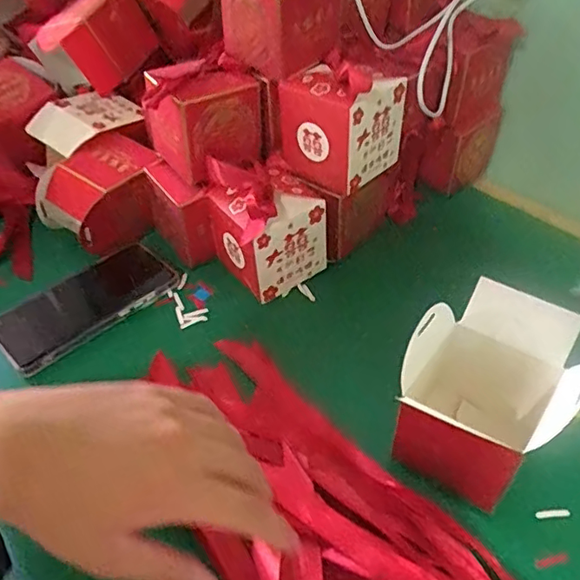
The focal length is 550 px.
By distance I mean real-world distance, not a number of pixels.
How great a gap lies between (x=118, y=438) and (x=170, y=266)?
0.355 meters

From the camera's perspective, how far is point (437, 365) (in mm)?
434

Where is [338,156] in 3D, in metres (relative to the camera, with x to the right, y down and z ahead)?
(0.045, -0.123, 0.510)

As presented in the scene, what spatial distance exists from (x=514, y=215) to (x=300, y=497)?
17.07 inches

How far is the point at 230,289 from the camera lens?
542 millimetres

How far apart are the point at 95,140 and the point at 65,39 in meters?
0.189

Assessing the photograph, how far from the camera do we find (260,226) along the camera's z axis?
18.78 inches

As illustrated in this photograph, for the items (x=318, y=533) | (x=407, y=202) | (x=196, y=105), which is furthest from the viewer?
(x=407, y=202)

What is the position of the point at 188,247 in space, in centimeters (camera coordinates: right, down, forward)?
(-10.8, -4.5, 58.9)

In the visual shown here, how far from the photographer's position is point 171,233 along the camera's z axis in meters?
0.589

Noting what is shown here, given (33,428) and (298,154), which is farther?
(298,154)

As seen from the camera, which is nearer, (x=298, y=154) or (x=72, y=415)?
(x=72, y=415)

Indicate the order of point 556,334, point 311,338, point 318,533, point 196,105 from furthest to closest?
point 311,338 > point 196,105 > point 556,334 > point 318,533

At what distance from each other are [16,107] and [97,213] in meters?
0.181

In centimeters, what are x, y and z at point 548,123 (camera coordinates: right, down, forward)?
(30.1, -19.4, 64.2)

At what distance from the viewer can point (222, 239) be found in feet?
1.789

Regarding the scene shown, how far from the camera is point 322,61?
52.9cm

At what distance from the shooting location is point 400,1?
0.558 m

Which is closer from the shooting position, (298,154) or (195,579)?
(195,579)

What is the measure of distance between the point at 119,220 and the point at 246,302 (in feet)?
0.537

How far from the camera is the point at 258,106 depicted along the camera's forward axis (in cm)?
52.5

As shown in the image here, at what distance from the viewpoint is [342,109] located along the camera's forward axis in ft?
1.559

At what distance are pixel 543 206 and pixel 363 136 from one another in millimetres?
310
